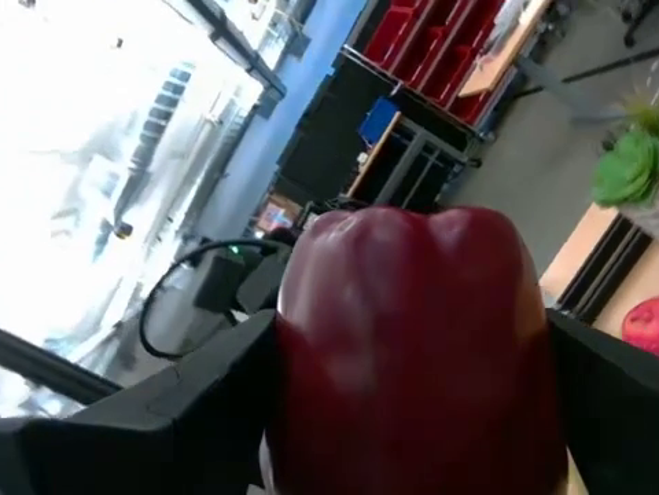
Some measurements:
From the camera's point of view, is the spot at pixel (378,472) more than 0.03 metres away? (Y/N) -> Y
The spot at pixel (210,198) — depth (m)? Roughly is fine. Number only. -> 5.0
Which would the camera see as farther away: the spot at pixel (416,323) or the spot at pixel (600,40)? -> spot at pixel (600,40)
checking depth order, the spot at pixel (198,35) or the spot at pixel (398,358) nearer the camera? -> spot at pixel (398,358)
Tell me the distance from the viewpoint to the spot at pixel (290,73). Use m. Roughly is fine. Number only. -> 4.7
